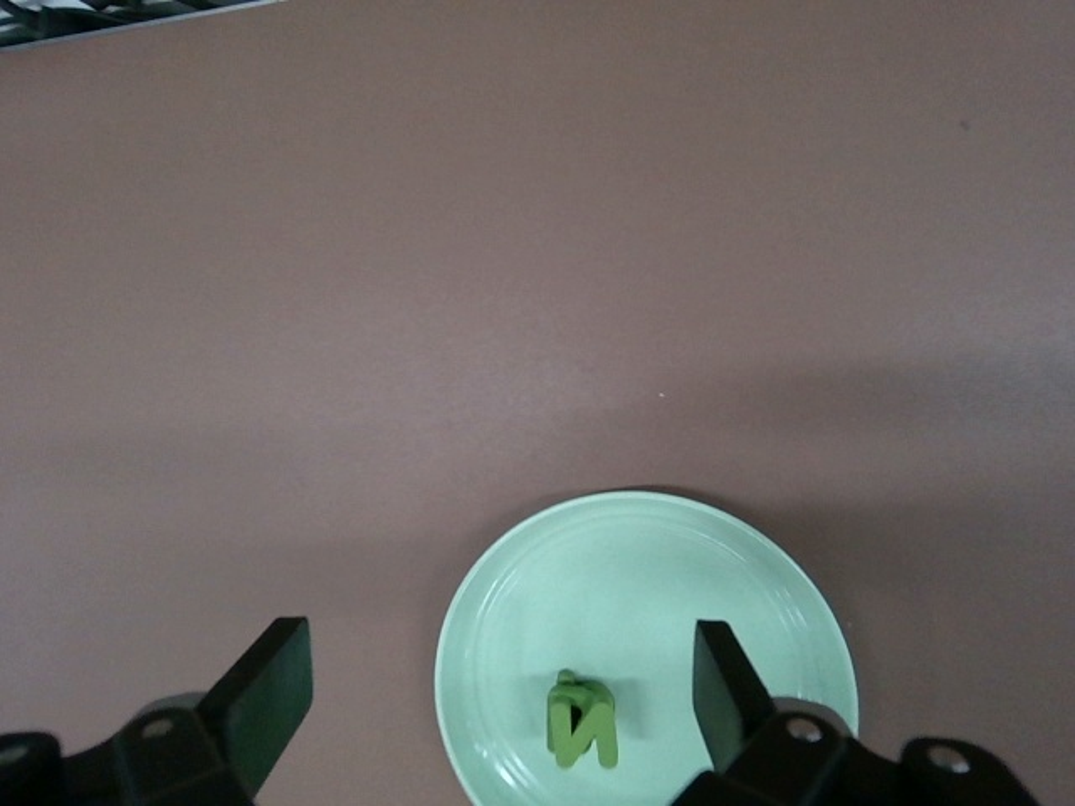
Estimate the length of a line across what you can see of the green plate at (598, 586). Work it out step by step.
Real span ≈ 19.3 cm
Opposite edges: (439, 720), (807, 579)
Span in the image = √((807 − 439)² + (720 − 579)²) = 394 px
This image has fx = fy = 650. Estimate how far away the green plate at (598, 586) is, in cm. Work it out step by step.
Distance = focal length × real span ÷ span in the image = 650 × 19.3 ÷ 394 = 31.8 cm
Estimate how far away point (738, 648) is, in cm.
13.4
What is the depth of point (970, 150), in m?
0.30
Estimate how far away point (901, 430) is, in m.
0.31
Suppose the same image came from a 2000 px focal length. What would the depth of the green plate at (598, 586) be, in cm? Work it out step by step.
Distance = focal length × real span ÷ span in the image = 2000 × 19.3 ÷ 394 = 98.0 cm
